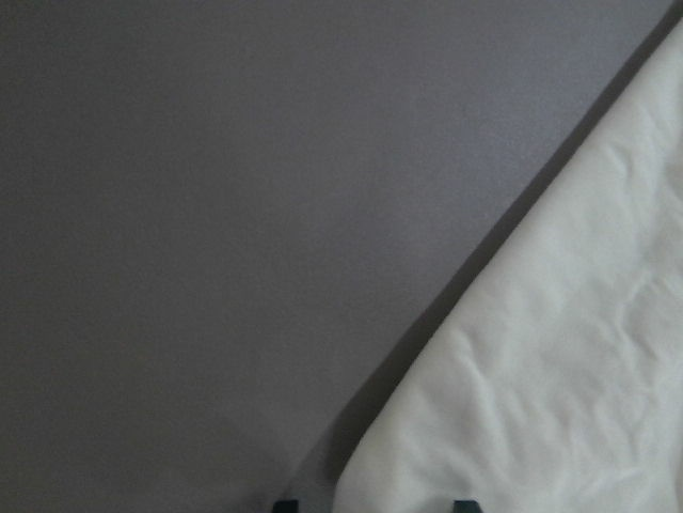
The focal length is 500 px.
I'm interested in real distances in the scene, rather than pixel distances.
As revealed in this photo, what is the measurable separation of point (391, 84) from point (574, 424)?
0.143 metres

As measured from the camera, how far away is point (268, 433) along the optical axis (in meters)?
0.153

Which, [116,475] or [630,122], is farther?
[630,122]

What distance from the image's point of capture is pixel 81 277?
13.1cm

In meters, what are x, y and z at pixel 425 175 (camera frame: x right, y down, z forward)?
(0.028, -0.028, 0.168)

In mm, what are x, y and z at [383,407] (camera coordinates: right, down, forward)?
(14, 50, 167)

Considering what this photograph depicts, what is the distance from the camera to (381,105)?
16.1cm

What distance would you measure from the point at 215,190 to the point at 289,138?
0.091 ft

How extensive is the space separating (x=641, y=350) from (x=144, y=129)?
0.663 ft

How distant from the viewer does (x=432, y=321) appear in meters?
0.173

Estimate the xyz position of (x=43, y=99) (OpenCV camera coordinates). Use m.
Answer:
(-0.076, -0.040, 0.125)

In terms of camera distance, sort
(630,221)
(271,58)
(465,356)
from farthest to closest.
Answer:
(630,221)
(465,356)
(271,58)

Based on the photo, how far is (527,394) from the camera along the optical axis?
0.181 metres

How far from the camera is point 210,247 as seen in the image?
5.63 inches

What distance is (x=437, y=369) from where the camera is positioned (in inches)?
6.53

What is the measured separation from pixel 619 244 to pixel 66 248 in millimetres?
194

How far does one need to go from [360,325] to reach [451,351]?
1.31 inches

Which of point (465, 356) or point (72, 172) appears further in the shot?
point (465, 356)

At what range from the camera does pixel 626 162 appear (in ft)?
0.645

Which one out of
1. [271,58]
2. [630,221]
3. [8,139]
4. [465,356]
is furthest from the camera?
[630,221]

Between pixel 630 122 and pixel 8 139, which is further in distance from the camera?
pixel 630 122

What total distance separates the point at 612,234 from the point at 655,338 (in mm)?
49

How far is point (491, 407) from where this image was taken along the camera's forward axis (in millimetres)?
172
